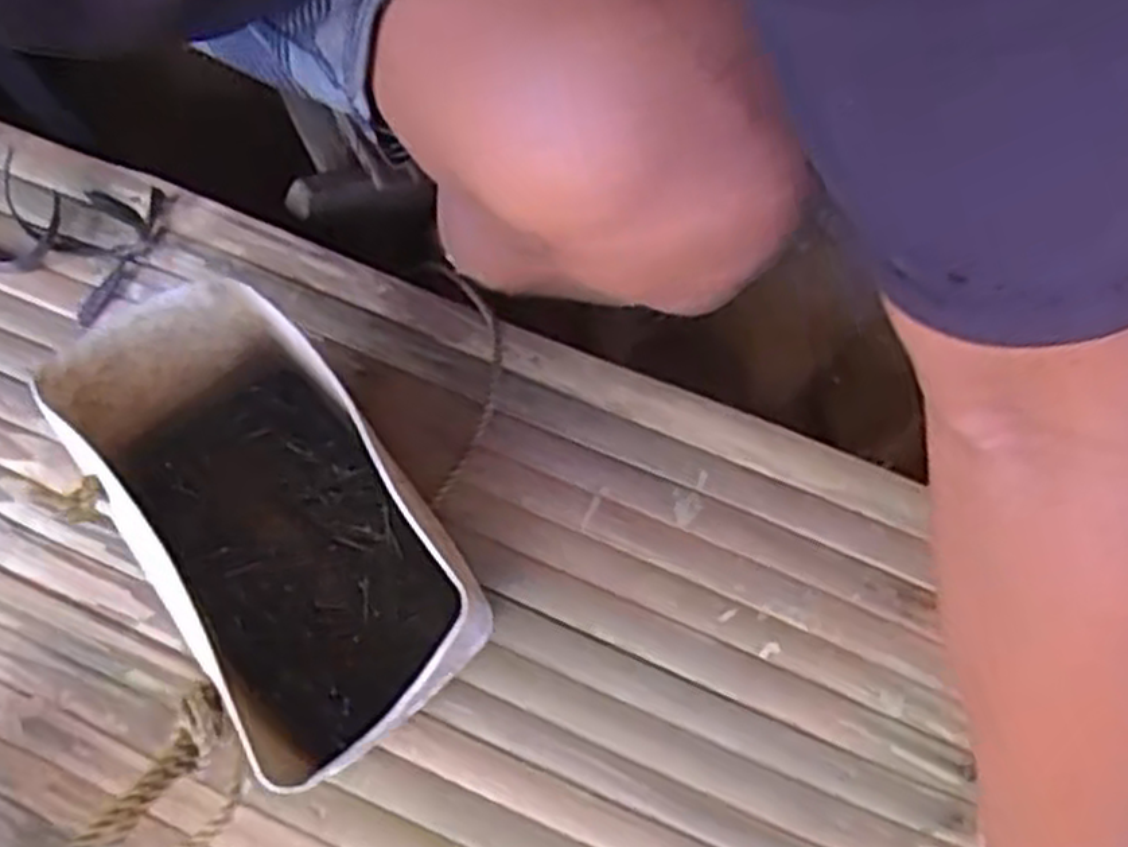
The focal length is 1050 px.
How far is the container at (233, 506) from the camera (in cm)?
46.1
